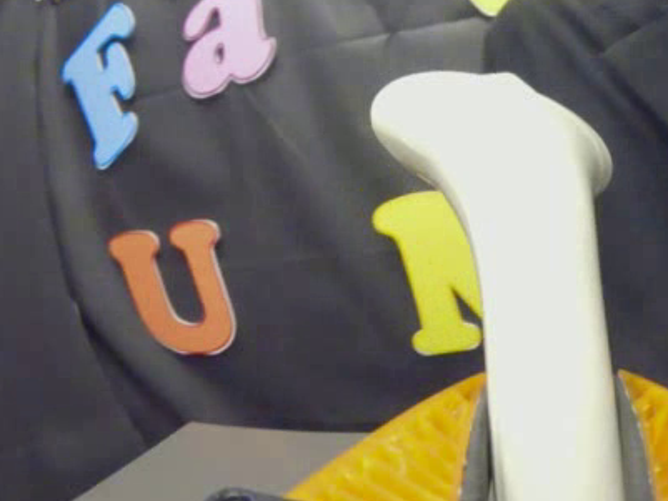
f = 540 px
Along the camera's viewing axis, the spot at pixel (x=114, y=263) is one hundred ten centimetres out.
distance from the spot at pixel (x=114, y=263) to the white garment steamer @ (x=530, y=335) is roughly one hundred twelve centimetres
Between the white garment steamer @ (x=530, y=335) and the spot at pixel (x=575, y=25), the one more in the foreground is the white garment steamer @ (x=530, y=335).
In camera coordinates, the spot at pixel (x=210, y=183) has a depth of ninety-seven centimetres.
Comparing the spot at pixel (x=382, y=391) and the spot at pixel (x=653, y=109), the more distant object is the spot at pixel (x=382, y=391).
